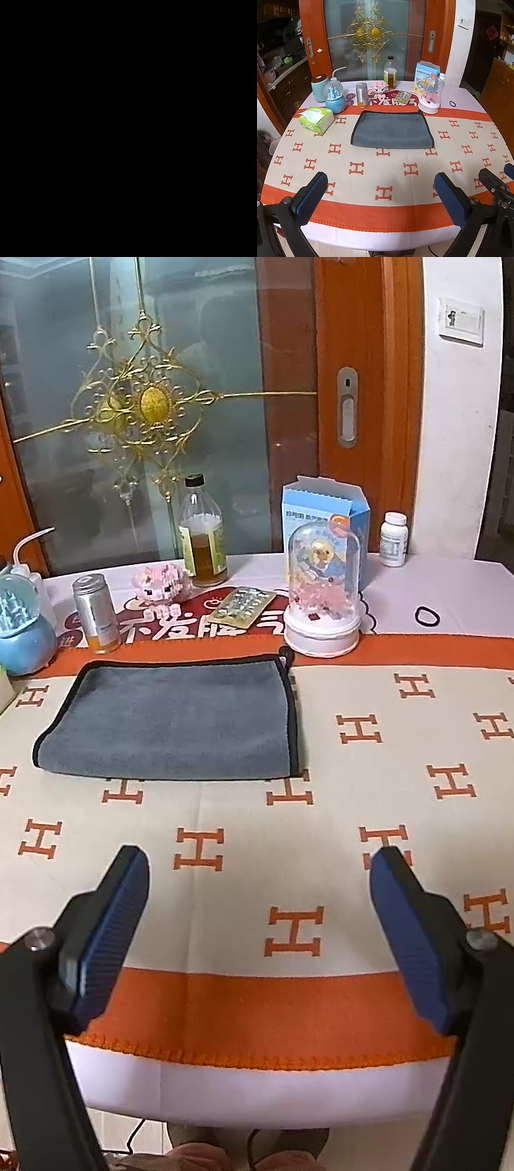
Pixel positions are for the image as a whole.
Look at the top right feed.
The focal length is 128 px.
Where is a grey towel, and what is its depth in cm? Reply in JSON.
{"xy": [392, 129], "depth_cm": 48.9}
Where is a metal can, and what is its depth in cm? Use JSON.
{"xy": [362, 98], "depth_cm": 55.5}
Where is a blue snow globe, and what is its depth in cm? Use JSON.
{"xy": [335, 98], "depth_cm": 52.3}
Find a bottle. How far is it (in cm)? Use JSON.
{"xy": [389, 73], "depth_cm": 62.8}
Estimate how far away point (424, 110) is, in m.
0.57
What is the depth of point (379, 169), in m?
0.39
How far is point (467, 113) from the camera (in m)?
0.58
